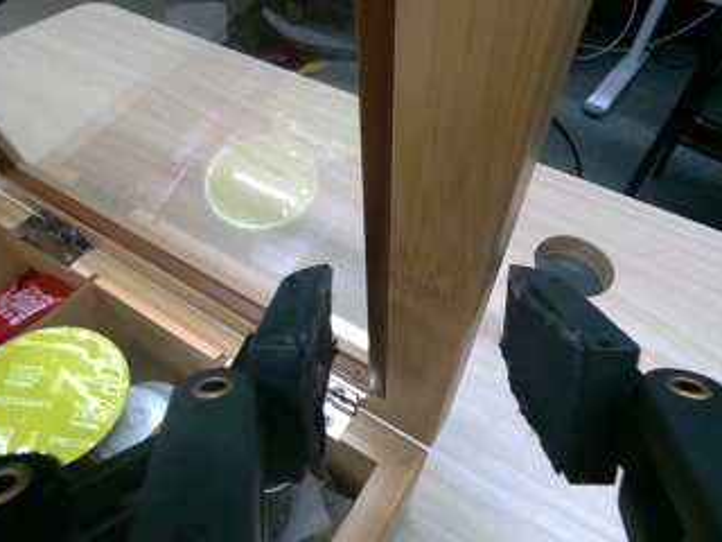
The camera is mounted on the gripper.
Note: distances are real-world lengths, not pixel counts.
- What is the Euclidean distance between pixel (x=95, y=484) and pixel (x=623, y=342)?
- 0.074 metres
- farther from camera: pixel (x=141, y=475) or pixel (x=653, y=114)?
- pixel (x=653, y=114)
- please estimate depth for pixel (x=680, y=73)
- 1.666 metres
